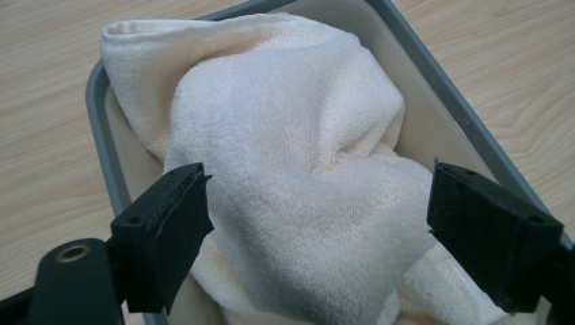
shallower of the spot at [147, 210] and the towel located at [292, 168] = The spot at [147, 210].
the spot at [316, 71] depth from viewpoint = 16.5 centimeters.
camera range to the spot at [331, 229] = 11.0 centimeters.
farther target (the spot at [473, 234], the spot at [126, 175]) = The spot at [126, 175].
